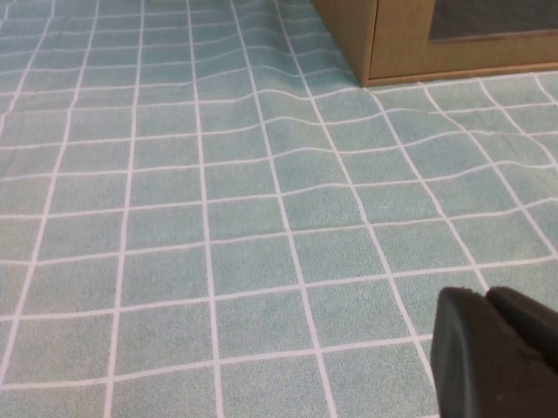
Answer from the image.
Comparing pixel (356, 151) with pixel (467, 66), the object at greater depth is pixel (467, 66).
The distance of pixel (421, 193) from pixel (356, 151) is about 2.3in.
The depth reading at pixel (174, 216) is 12.4in.
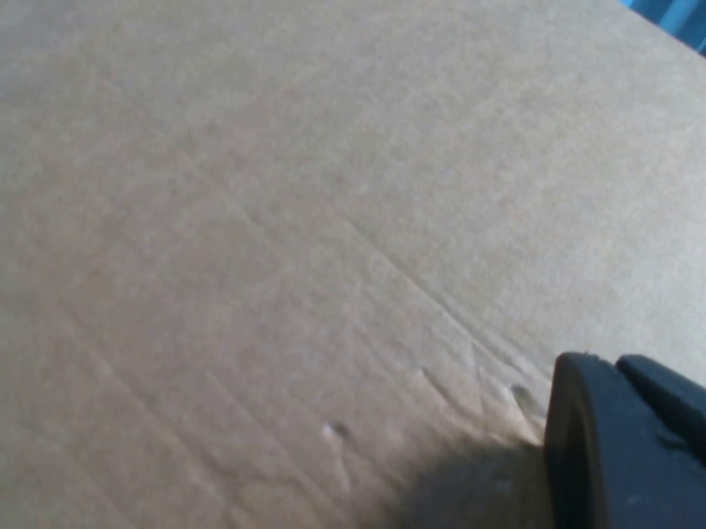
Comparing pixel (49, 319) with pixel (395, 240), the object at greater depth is pixel (395, 240).
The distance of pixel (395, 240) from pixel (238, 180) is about 2.0in.
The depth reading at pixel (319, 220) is 7.7in.
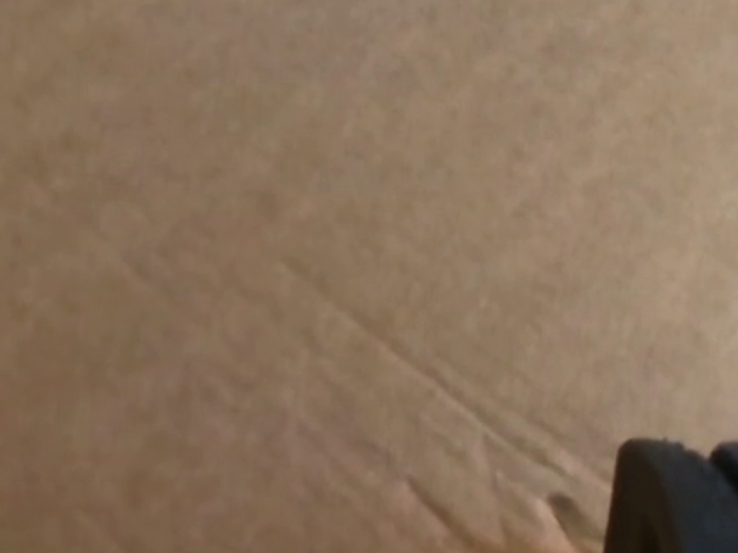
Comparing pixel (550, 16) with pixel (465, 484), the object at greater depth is pixel (550, 16).
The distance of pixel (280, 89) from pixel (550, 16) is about 3.0in.
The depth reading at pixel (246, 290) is 7.7in.
